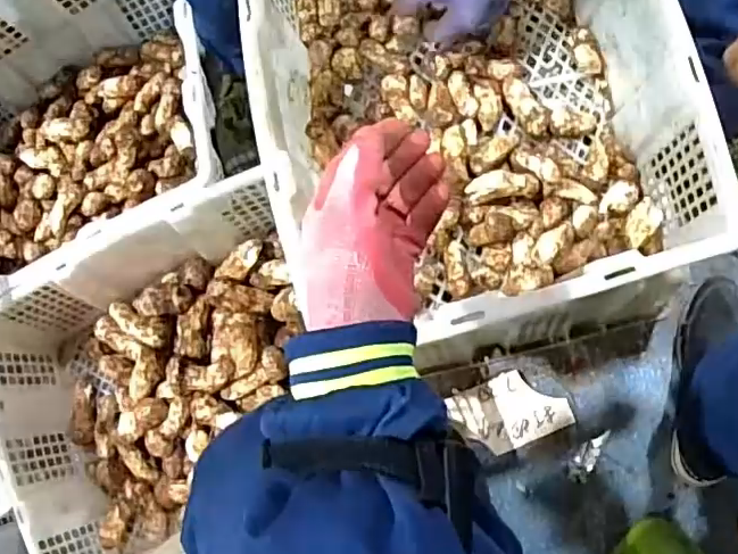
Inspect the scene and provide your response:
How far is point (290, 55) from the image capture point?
655 mm

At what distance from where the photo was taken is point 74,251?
740mm

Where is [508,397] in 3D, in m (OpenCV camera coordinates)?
(0.162, 0.141, 0.797)

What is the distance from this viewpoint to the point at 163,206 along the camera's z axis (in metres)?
0.73

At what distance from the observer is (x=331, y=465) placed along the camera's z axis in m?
0.32

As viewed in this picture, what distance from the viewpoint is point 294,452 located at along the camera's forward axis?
323 mm

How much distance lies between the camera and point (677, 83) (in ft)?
1.77

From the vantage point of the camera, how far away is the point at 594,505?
2.516 ft

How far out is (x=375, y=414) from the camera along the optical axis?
1.049 feet

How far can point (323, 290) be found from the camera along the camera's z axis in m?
0.35
